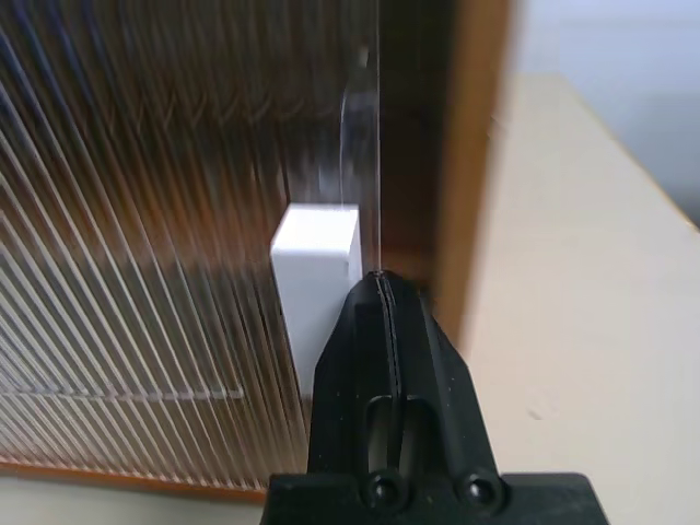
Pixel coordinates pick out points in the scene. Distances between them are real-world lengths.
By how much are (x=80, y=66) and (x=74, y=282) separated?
6.0 centimetres

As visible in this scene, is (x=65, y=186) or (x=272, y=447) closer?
(x=65, y=186)

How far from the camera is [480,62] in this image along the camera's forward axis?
0.07m

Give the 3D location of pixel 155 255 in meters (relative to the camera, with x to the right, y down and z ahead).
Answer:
(-0.048, -0.001, 0.109)

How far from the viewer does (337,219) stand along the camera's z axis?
93 millimetres

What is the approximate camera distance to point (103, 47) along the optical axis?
80 mm

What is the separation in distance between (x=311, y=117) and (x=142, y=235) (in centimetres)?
5.3

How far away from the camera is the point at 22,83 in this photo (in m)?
0.09

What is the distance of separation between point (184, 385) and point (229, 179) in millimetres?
80

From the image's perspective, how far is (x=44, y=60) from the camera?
8.3cm

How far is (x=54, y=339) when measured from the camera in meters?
0.13

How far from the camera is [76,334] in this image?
0.13 m

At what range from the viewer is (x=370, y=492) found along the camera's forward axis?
0.190 ft

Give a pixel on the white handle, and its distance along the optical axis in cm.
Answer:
(318,272), 9.1 cm

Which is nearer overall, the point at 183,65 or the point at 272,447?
the point at 183,65

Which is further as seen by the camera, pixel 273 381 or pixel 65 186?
pixel 273 381

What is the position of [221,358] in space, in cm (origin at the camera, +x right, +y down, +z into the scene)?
(-3.7, 3.0, 13.1)

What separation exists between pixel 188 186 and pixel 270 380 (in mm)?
66
